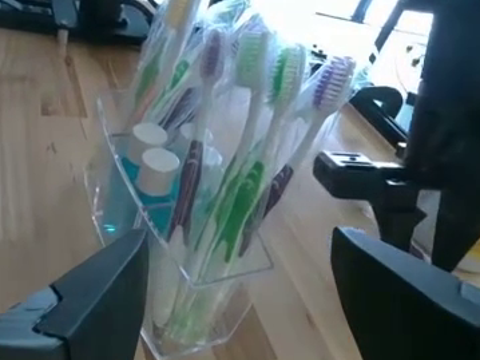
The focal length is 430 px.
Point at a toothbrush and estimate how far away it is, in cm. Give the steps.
Location: (292, 63)
Edge pixels: (226, 260), (299, 44)
Size in the image = √((299 − 226)² + (260 − 44)²) = 228 px
Physical size ≈ 12.0 cm
Distance from the camera = focal length × physical size / size in the image = 430 × 12.0 / 228 = 22.6 cm
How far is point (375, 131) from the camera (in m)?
0.60
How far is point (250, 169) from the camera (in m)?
0.23
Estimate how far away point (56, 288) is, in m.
0.07
